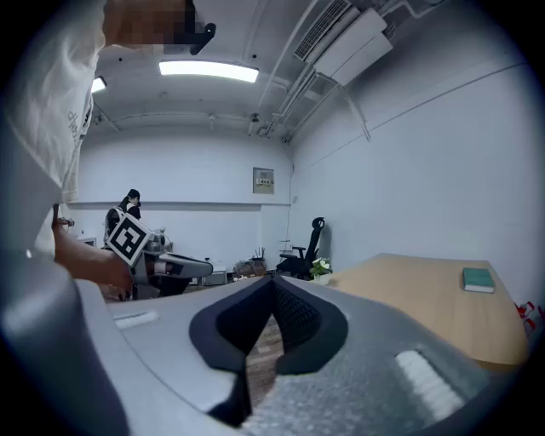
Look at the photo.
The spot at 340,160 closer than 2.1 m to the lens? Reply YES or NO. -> YES
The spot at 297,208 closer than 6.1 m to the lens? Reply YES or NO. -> YES
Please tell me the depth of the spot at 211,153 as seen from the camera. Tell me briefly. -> Estimated at 2.09 m.
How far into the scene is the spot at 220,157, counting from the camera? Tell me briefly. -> Estimated at 2.15 m.
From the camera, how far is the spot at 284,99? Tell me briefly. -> 1.57 m or so.
